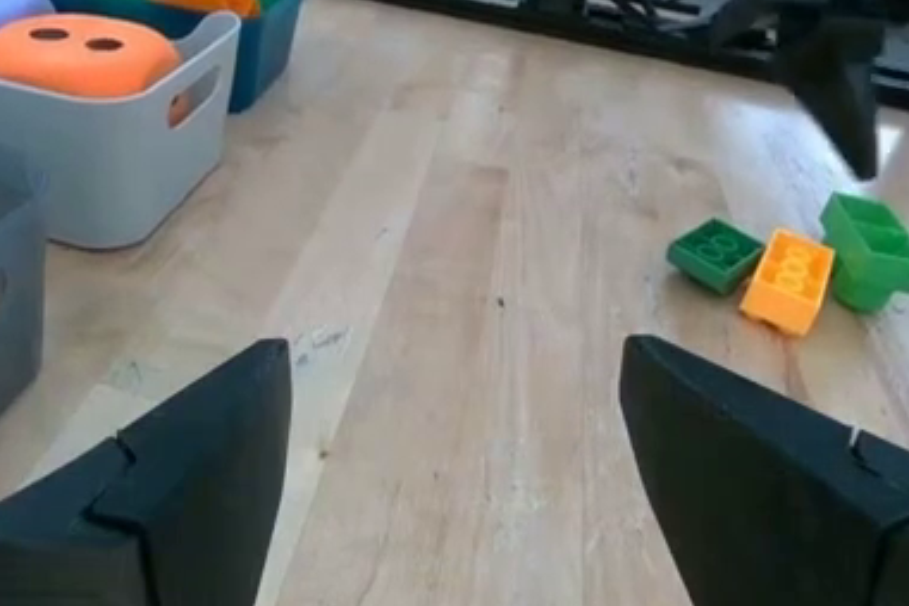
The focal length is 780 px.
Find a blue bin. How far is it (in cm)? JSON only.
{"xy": [266, 44], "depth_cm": 50.0}
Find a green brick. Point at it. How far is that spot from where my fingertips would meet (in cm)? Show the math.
Where the fingertips would meet: pixel (452, 361), depth: about 11.0 cm
Green brick: pixel (716, 254), depth: about 40.9 cm
Ahead = object depth - fingertip depth = 40.9 - 11.0 = 29.9 cm
Right of the fingertips: about 16.8 cm
Down from the fingertips: about -0.4 cm
Total distance = sqrt(ahead^2 + right^2 + down^2) = sqrt(29.9^2 + 16.8^2 + (-0.4)^2) = 34.3 cm
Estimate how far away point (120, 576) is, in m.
0.054
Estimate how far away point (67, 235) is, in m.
0.369
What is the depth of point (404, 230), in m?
0.423
